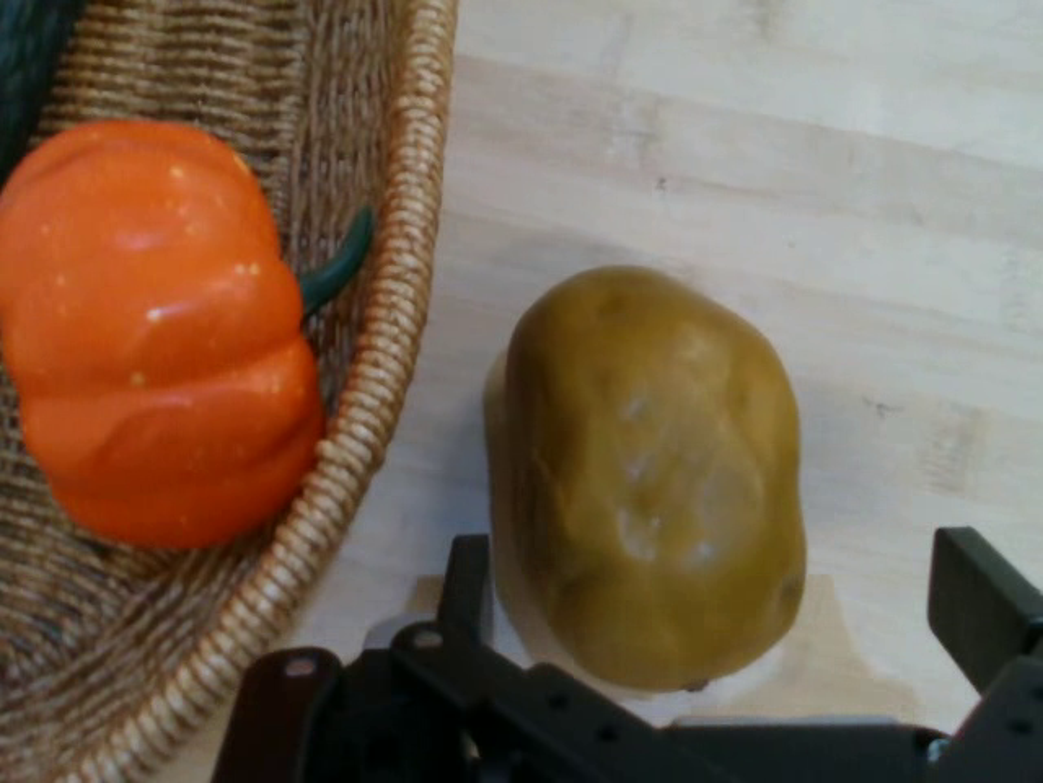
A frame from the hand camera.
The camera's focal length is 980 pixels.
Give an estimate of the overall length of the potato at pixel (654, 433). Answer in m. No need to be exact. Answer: close to 0.09 meters
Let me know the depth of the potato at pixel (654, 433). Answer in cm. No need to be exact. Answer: Roughly 20 centimeters.
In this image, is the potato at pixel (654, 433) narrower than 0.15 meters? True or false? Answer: true
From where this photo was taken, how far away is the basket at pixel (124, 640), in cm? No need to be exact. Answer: Estimated at 22 centimeters.
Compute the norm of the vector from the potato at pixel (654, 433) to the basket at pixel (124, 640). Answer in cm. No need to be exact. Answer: About 13 centimeters, straight-line.
